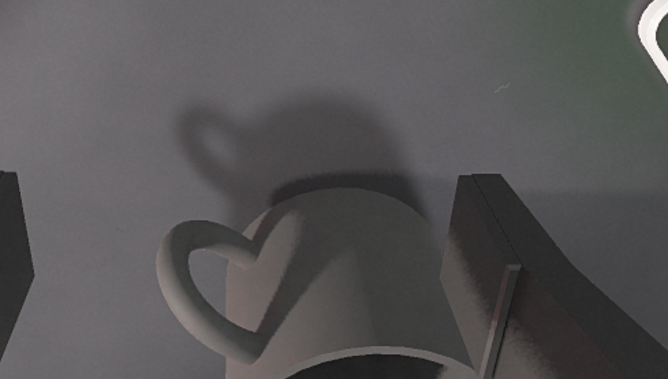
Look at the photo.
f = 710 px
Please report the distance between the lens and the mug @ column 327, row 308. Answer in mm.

211 millimetres

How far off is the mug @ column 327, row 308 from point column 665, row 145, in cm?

14.2 centimetres

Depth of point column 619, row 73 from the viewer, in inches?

9.8 inches

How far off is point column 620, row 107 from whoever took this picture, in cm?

25.7 centimetres

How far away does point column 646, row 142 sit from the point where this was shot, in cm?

26.7 centimetres

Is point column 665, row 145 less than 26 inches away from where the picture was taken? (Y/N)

Y

